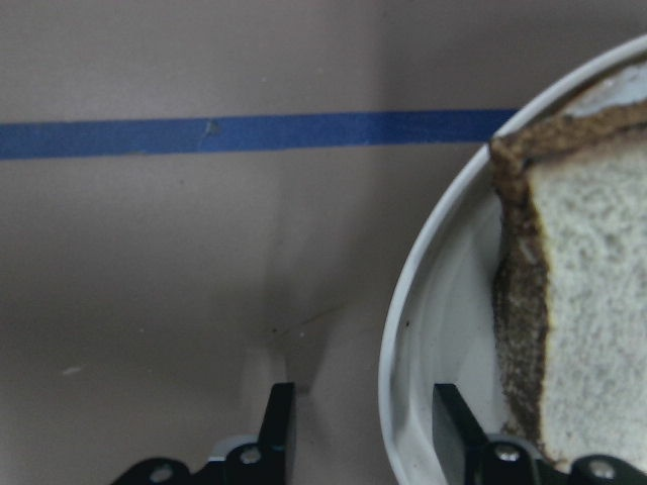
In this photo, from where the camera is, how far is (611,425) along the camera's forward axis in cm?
13.1

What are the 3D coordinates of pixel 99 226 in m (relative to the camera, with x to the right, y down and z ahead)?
(-0.069, -0.005, 0.143)

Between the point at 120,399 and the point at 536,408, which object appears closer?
the point at 536,408

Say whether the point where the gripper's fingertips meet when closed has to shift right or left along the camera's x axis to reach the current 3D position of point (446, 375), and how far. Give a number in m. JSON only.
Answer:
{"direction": "right", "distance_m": 0.029}

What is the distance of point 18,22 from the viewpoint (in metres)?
0.124

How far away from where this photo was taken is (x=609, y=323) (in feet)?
0.369

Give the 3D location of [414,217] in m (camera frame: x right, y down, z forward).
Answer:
(0.029, -0.009, 0.155)

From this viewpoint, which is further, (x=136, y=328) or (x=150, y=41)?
(x=136, y=328)

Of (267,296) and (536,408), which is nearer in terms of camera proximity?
(536,408)

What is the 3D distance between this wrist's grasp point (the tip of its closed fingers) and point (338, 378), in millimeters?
15

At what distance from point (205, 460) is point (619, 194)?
158 millimetres

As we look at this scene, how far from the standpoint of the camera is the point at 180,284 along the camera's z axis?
0.151m

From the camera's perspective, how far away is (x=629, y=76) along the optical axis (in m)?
0.122

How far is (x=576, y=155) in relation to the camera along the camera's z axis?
96mm

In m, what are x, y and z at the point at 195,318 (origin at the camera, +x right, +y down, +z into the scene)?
(-0.043, 0.025, 0.156)

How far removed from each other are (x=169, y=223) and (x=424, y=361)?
3.71 inches

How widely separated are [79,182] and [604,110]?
138mm

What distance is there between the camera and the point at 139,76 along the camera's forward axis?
0.432ft

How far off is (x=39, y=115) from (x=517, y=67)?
0.141 m

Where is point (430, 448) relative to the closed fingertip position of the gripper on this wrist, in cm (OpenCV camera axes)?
(2.4, 1.3, 0.2)

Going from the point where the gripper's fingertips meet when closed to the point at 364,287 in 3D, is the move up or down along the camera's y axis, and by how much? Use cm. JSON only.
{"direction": "up", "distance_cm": 4.3}

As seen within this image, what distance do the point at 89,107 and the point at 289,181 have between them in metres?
0.060

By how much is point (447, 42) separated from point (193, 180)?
0.086m

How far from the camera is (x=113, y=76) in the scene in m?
0.131

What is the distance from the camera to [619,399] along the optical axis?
126 millimetres
